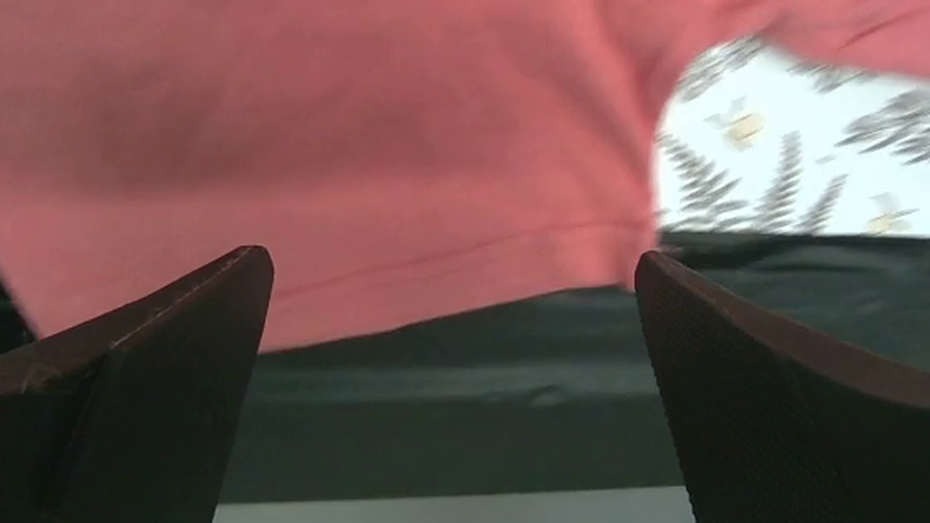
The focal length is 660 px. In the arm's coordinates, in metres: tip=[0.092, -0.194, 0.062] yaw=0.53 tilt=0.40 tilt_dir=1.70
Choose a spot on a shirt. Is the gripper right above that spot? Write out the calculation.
Shirt: at (349, 30)
Where the gripper would land: (421, 164)
Error right in the picture ≈ -0.018 m
Error up in the picture ≈ 0.041 m
Picture right, in the arm's axes = (cos(yaw), sin(yaw)) = (cos(0.53), sin(0.53)) = (0.863, 0.506)
Picture up, in the arm's axes = (-sin(yaw), cos(yaw)) = (-0.506, 0.863)
Move = error right * picture right + error up * picture up = -0.018 * (0.863, 0.506) + 0.041 * (-0.506, 0.863) = (-0.036, 0.026) m
Target = tip + move = (0.092, -0.194) + (-0.036, 0.026) = (0.056, -0.168) m
Distance to move = sqrt((-0.036)^2 + 0.026^2) = 0.044 m
Lined up (within 0.02 m)? 0.044 >= 0.02, so no
